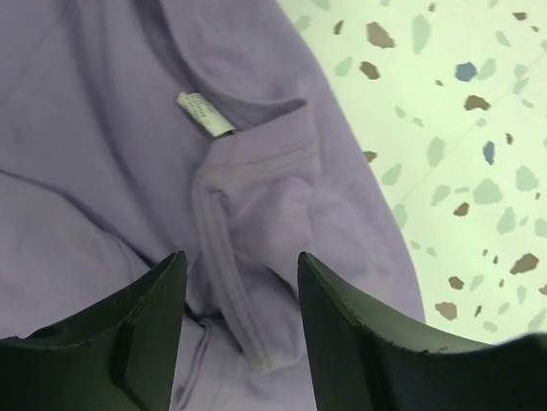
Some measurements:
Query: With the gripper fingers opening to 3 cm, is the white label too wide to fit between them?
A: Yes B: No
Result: B
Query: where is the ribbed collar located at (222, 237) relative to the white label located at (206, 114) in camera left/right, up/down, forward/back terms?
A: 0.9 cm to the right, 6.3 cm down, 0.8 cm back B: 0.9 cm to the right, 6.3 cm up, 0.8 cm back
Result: A
